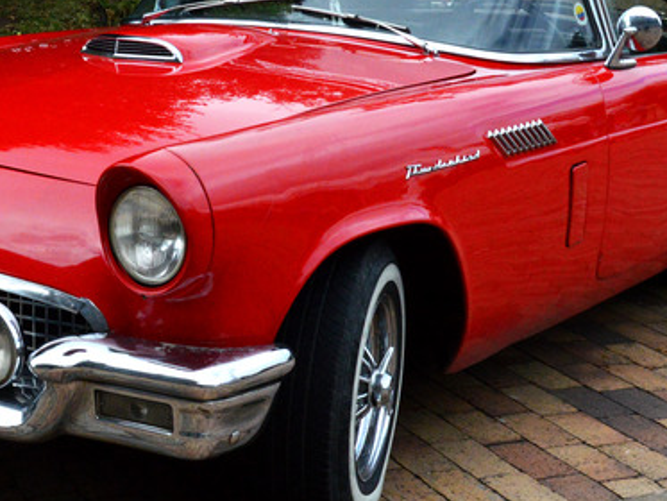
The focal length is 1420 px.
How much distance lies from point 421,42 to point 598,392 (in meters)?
1.26

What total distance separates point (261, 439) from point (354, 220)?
0.53m

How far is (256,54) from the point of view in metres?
3.96

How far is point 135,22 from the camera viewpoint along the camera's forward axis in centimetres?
478

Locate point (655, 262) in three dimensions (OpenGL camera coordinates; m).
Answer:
(1.04, -0.04, -4.67)

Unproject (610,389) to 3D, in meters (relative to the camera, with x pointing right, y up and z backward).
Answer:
(0.87, -0.44, -4.55)

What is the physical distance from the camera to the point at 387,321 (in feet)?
11.5

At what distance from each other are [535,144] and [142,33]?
1.26 meters

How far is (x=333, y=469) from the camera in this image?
10.4ft

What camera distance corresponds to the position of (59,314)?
2.97 m

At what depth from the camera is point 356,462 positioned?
136 inches

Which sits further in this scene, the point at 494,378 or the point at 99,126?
the point at 494,378

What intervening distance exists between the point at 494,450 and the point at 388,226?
1.04 metres

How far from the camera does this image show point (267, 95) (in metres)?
3.49

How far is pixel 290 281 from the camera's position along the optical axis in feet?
9.80

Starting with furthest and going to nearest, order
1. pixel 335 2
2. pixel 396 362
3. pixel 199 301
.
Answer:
pixel 335 2, pixel 396 362, pixel 199 301

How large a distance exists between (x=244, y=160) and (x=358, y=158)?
0.35 metres

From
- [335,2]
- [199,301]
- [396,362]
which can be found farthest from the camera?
[335,2]

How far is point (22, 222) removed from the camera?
3.01m

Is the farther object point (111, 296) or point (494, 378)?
point (494, 378)

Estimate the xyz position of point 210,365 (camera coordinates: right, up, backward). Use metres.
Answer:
(-0.25, -0.23, -2.84)

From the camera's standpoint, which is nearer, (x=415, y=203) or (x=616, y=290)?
(x=415, y=203)

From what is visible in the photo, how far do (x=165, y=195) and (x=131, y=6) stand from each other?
7204 millimetres
